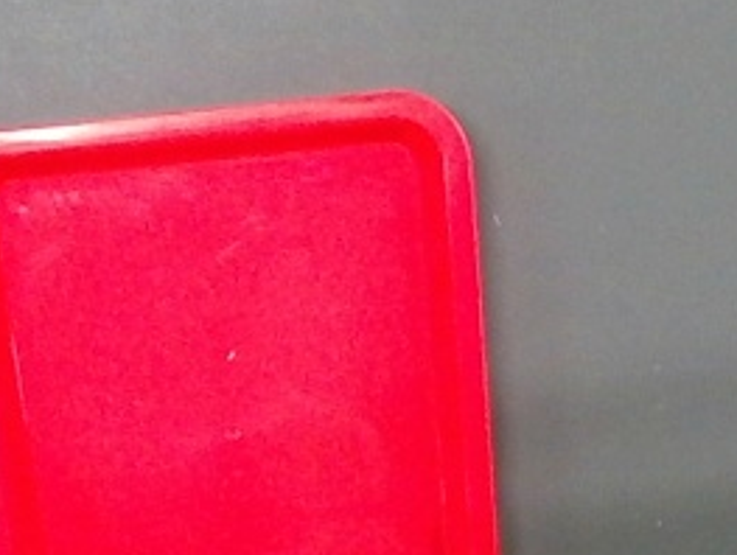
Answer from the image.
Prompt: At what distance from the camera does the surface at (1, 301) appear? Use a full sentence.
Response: The distance from the camera to the surface at (1, 301) is 55.3 cm.

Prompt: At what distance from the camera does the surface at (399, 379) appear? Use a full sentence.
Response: The distance from the camera to the surface at (399, 379) is 56.8 cm.

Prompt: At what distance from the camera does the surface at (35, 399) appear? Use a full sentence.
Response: The distance from the camera to the surface at (35, 399) is 56.2 cm.

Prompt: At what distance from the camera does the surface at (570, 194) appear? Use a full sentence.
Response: The distance from the camera to the surface at (570, 194) is 56.3 cm.

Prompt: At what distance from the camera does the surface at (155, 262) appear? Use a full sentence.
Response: The distance from the camera to the surface at (155, 262) is 55.7 cm.

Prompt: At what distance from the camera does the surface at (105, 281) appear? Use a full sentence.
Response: The distance from the camera to the surface at (105, 281) is 55.7 cm.

